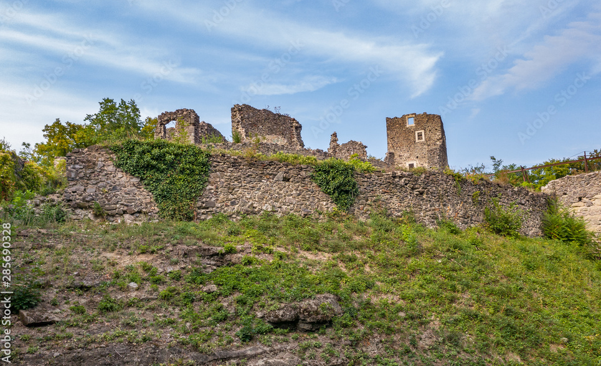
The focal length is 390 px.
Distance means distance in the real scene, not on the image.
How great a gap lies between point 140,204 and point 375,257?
722 centimetres

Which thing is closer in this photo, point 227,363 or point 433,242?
point 227,363

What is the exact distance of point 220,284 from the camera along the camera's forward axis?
329 inches

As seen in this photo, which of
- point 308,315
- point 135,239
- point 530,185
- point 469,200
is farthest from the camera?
point 530,185

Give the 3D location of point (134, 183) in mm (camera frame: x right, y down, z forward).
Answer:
(-5119, 29, 12116)

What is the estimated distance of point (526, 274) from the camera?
11607 mm

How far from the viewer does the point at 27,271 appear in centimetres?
774

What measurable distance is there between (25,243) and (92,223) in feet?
7.55

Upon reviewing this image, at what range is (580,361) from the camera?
7.96 meters

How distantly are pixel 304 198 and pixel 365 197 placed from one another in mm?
2351

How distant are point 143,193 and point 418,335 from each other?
28.7 ft

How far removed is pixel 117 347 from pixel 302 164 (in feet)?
30.1

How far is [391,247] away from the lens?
1184 cm

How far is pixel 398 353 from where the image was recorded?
296 inches

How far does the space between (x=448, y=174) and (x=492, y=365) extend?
9438 mm

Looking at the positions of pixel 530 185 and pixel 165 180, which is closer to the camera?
pixel 165 180

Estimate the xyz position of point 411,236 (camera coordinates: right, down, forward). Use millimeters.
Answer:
(3507, 1684, 12322)

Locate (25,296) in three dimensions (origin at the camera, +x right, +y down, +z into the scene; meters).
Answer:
(-4.68, 1.94, 6.70)

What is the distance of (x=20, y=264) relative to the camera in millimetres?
7887

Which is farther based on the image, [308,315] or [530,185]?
[530,185]

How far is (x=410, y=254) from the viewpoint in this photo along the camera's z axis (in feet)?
37.7

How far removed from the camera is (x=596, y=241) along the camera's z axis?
16687mm

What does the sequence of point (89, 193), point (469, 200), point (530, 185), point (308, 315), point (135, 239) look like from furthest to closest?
1. point (530, 185)
2. point (469, 200)
3. point (89, 193)
4. point (135, 239)
5. point (308, 315)
